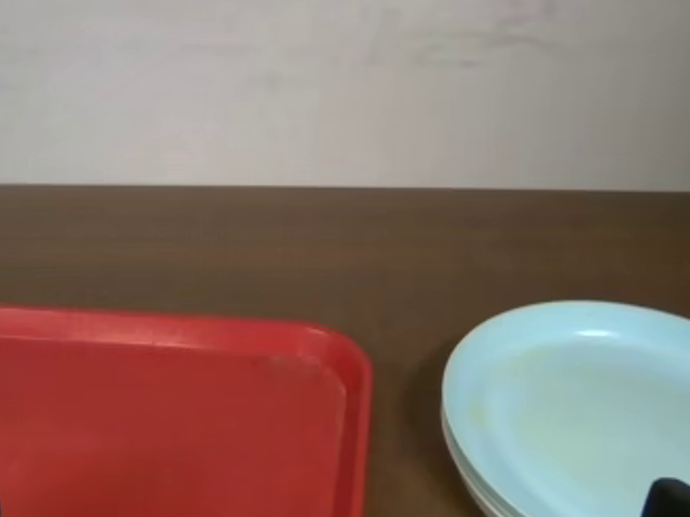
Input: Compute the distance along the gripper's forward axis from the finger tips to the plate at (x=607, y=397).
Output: approx. 224 mm
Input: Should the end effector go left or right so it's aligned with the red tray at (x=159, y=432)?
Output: left
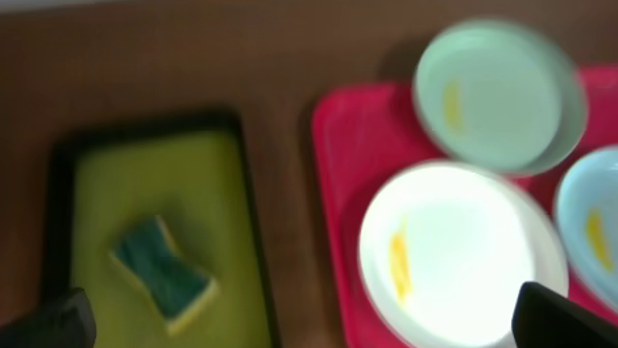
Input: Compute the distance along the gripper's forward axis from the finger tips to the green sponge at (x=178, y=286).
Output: approx. 206 mm
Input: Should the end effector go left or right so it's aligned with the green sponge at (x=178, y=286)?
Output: left
